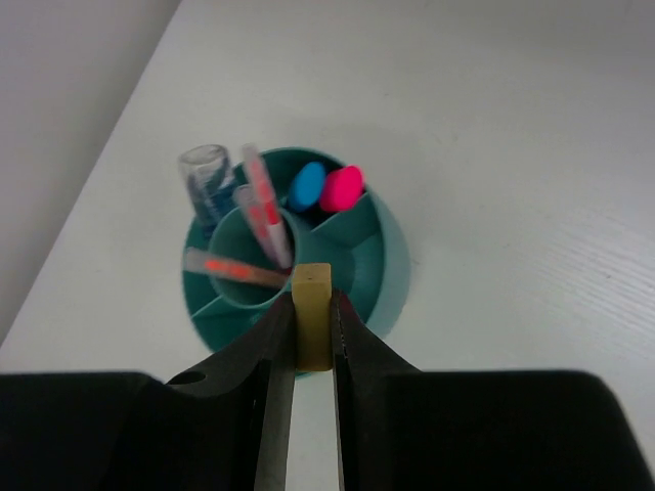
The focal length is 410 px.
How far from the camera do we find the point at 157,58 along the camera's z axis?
47.2 centimetres

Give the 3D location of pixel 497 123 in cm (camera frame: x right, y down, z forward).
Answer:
(12.9, -9.6, 30.8)

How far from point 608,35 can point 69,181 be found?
0.581 meters

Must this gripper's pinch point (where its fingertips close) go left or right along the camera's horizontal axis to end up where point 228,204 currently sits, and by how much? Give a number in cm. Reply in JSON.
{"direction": "left", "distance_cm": 5.9}

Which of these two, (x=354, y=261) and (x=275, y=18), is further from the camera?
(x=275, y=18)

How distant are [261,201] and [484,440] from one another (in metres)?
0.193

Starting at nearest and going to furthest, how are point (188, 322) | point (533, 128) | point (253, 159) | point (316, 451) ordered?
point (253, 159), point (533, 128), point (316, 451), point (188, 322)

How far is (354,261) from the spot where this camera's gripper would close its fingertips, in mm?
147

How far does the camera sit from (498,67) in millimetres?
315

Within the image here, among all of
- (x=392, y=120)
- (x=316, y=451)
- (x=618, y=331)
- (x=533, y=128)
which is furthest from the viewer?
(x=392, y=120)

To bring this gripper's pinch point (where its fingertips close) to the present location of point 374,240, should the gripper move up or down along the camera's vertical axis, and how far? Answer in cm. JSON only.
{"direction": "up", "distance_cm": 2.5}

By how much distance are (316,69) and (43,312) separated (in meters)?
0.419

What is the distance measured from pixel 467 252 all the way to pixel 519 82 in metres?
0.137

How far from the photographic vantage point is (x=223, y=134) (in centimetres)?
41.1

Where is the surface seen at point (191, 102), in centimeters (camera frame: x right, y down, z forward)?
(-14.9, -15.8, 43.6)

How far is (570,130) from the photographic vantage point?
0.287 metres

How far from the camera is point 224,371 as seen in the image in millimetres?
77

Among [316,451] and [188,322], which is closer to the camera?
[316,451]

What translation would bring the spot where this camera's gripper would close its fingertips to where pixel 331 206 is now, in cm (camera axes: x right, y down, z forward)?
(0.6, -4.3, 7.8)

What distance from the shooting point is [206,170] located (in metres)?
0.246

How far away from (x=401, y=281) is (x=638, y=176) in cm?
17.2

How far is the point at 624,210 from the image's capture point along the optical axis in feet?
0.873

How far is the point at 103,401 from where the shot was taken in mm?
32

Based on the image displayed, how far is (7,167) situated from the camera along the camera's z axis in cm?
45.1

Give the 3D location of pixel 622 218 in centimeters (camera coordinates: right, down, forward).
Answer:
(19.5, -2.0, 26.6)

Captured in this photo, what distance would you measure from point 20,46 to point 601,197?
1.798 feet
